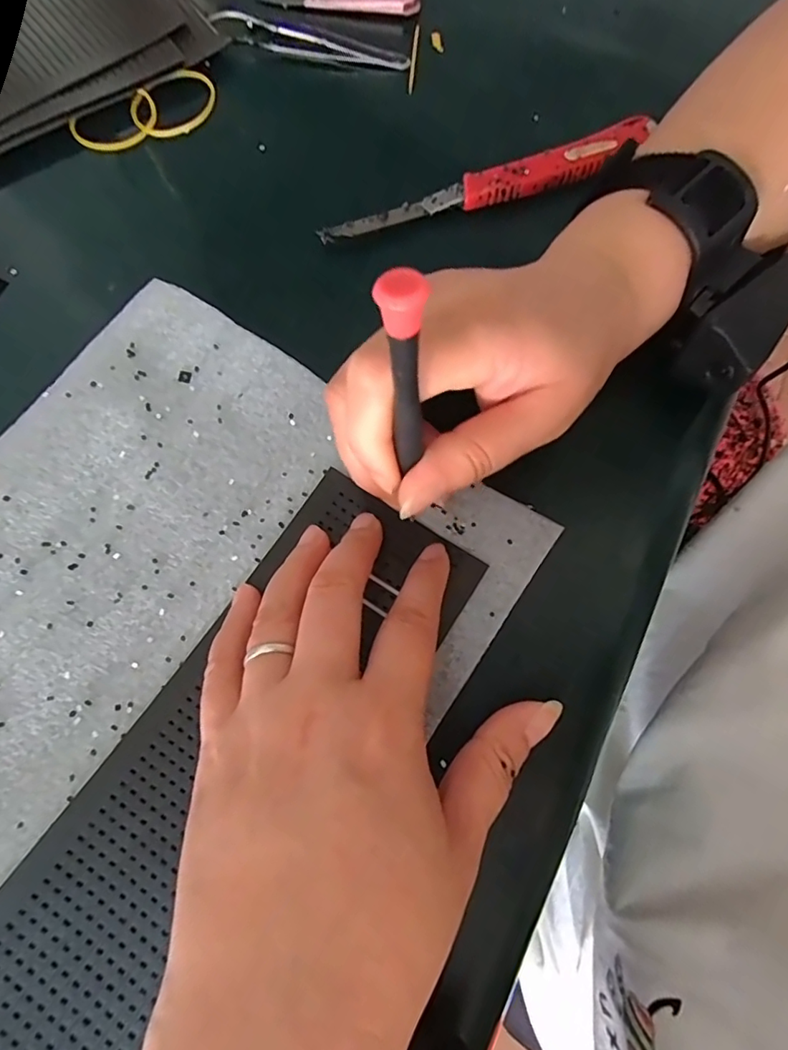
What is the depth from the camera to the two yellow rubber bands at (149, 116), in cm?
30.6
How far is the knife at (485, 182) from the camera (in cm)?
27.5
